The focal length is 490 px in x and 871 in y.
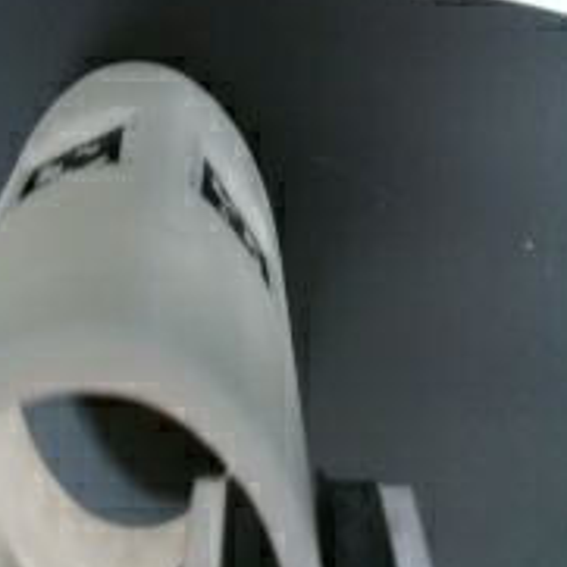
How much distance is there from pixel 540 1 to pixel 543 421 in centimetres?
7.8

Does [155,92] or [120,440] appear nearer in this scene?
[155,92]

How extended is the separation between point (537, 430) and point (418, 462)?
4.1 centimetres

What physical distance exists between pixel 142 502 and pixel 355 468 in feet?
0.242

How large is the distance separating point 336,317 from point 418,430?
0.036m

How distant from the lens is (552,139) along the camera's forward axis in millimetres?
161

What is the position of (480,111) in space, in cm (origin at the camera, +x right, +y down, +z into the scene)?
(6.2, -3.1, 15.9)

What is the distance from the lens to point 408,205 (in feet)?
0.531

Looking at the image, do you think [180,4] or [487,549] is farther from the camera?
[487,549]

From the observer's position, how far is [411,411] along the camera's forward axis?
17.1 centimetres

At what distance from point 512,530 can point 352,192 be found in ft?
0.291

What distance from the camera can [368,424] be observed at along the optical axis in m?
0.171

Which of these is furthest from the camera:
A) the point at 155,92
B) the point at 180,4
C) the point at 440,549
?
the point at 440,549

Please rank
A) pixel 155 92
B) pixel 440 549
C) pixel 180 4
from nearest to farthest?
pixel 155 92
pixel 180 4
pixel 440 549

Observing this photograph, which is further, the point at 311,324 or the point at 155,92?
the point at 311,324

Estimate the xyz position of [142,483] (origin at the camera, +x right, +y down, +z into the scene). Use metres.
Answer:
(-0.048, 0.039, 0.170)

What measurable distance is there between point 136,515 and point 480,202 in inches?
5.11

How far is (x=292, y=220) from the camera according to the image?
0.161m

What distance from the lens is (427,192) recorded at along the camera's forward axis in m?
0.161

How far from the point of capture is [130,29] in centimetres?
15.0

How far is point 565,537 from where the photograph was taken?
18.0cm

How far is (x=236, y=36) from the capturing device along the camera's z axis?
152 mm

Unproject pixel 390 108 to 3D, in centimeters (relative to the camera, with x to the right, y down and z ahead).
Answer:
(3.4, -3.1, 15.7)
